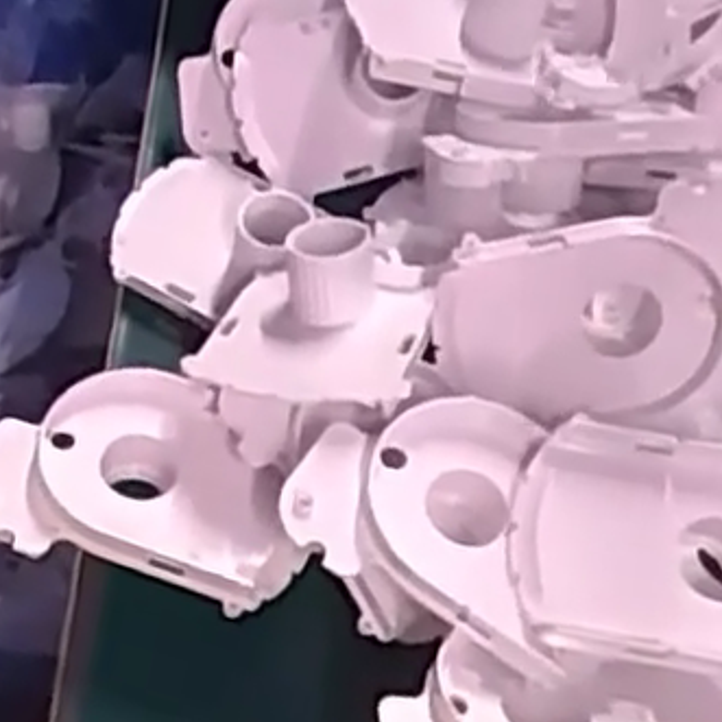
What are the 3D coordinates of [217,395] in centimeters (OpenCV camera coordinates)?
(-4.5, 1.1, 43.3)

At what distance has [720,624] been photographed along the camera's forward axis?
15.56 inches

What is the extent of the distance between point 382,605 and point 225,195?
17.2 cm

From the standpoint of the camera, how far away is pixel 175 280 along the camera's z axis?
482 millimetres

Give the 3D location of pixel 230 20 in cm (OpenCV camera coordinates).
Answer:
(-5.0, -12.9, 52.7)

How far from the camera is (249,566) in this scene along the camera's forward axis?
41.1 cm

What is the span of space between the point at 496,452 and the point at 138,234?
0.515 ft

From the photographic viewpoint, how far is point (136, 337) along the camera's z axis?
485 millimetres

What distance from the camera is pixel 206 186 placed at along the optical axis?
1.663ft

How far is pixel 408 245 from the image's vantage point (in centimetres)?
48.0

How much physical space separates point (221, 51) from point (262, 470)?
180 millimetres

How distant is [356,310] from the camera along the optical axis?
439 mm

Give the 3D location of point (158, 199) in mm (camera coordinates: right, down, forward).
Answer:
(-73, -58, 499)

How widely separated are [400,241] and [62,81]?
0.466 m

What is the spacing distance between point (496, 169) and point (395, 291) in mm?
50

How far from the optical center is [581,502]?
41.0 cm

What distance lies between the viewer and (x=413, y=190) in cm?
52.7
